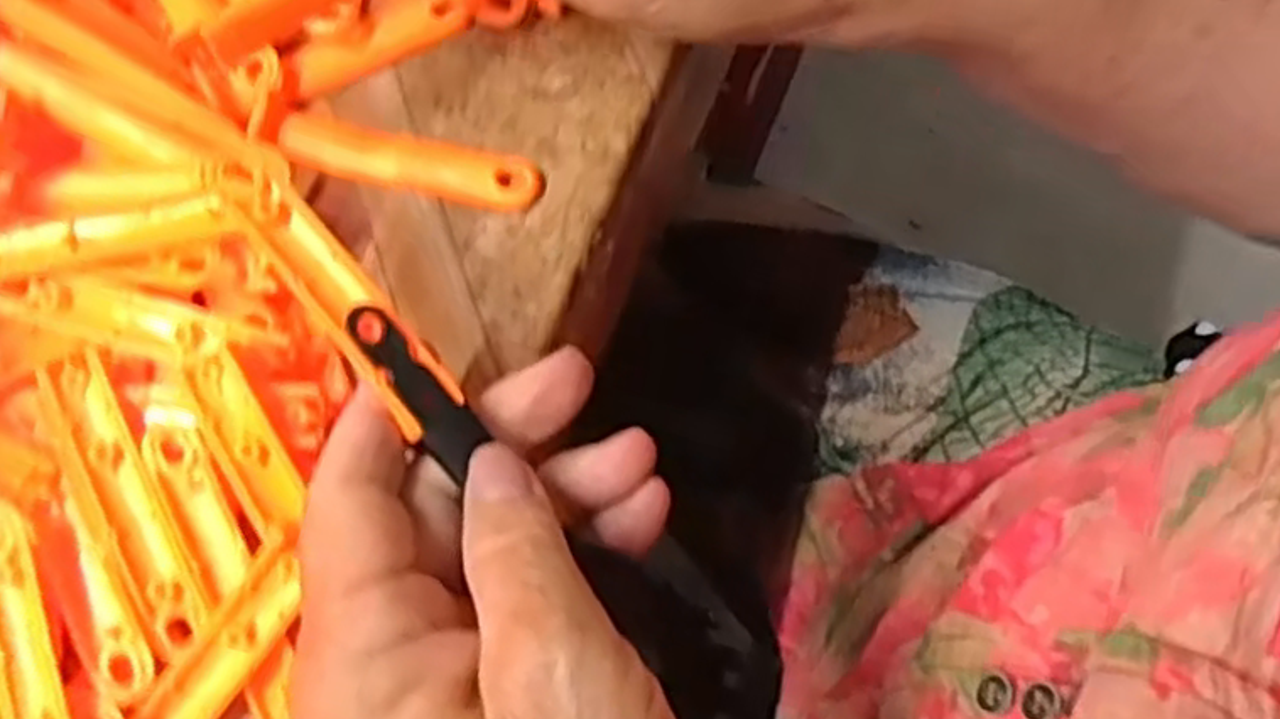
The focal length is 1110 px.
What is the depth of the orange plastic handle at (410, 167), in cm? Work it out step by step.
Opposite edges: (277, 133), (542, 191)
Actual size ≈ 7.3 cm
Apparent size = sqrt((542 - 277)^2 + (191 - 133)^2) = 271 px
Distance = focal length * actual size / apparent size = 1110 * 7.3 / 271 = 29.9 cm
